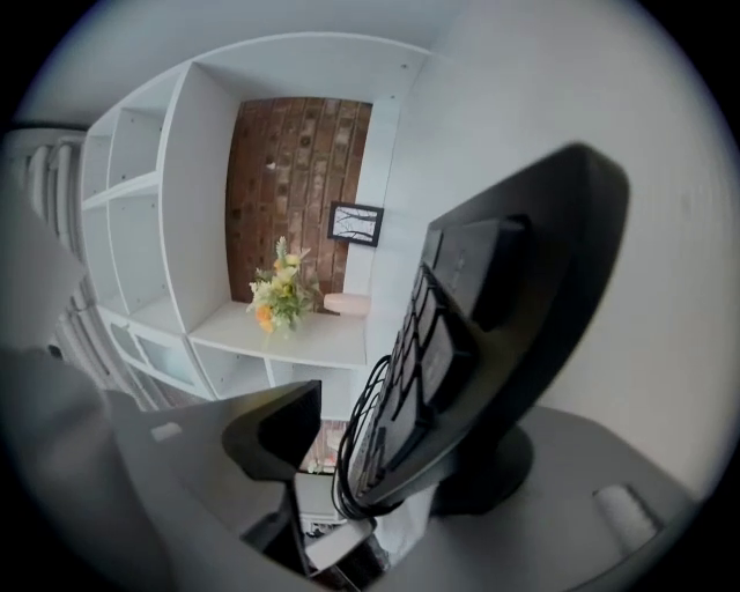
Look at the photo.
Give the depth of the spot at pixel (369, 278) relative to the camera. In millimeters, please. Roughly is fine. Answer: 540 millimetres.
Report the depth value at the spot at pixel (282, 312). In millimeters, please. Roughly is fine. Answer: 352 millimetres.
how far the spot at pixel (259, 169) from the spot at pixel (369, 278)
In millimeters, please. Roughly is fine. Answer: 523 millimetres.
What distance separates the spot at pixel (259, 169) from the camera in millimeters? Roughly is fine. Answer: 446 millimetres.
How far are the spot at pixel (282, 312) and the spot at pixel (222, 207) from each other in millimeters? Roughly is fine. Answer: 414 millimetres.
What is the distance between the camera and the spot at pixel (353, 137) in millimeters? Roughly is fine. Answer: 441 millimetres.
So how far away from us is the spot at pixel (278, 174) in this picture in millimeters? Roughly is fine. Answer: 462 millimetres.
